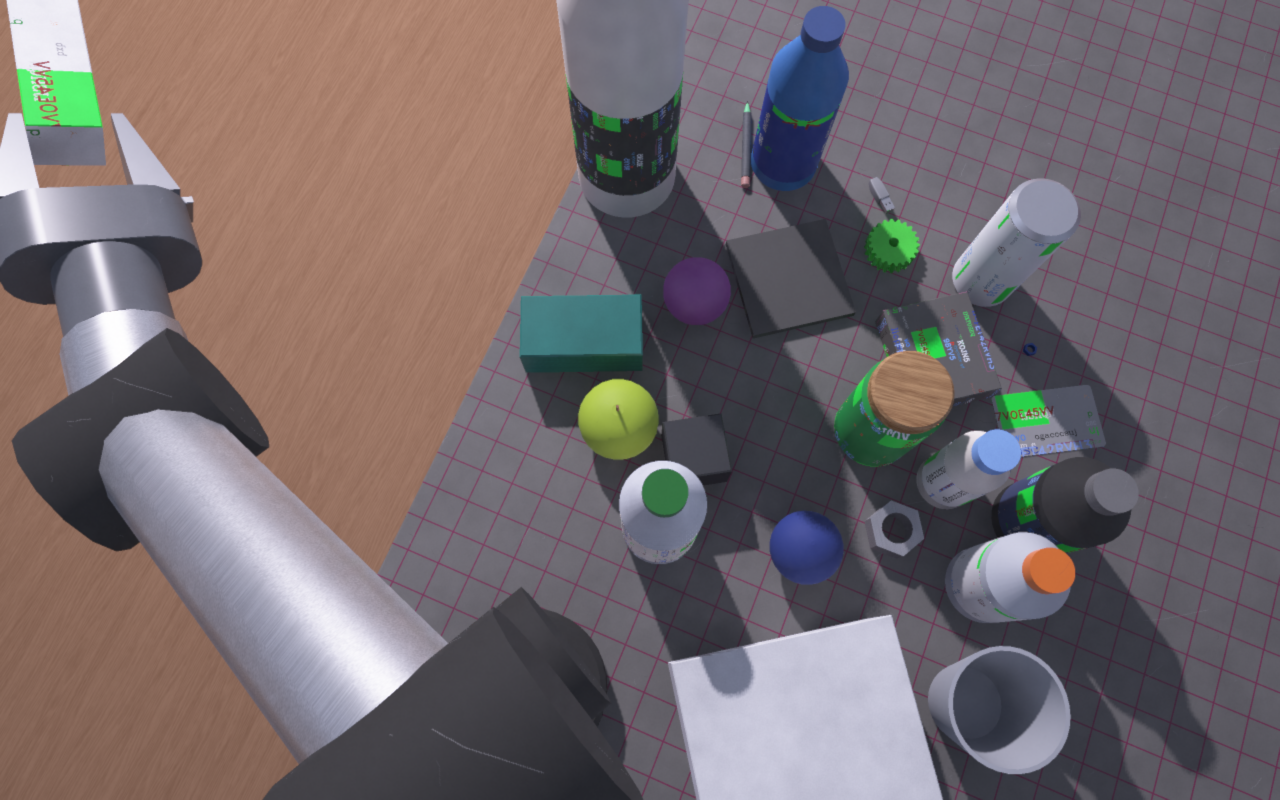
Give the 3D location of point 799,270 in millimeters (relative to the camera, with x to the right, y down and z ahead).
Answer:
(139, -113, 787)

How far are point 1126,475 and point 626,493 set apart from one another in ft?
1.105

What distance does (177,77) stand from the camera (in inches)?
74.50

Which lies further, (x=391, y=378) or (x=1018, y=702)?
(x=391, y=378)

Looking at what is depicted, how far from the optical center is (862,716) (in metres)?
0.622

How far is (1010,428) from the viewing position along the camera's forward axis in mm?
757

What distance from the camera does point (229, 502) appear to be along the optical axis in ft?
1.374

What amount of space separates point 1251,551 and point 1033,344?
9.27 inches

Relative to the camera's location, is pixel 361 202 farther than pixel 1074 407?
Yes

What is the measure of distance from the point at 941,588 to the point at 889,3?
1.818 feet

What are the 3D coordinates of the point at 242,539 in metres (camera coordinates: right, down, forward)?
(-0.174, 0.061, 0.396)

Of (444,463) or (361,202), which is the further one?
(361,202)

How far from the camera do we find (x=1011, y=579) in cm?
62.2

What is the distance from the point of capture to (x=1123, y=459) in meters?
0.751

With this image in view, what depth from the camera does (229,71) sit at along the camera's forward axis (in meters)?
1.896

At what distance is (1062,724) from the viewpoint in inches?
24.27

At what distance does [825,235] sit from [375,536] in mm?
1124
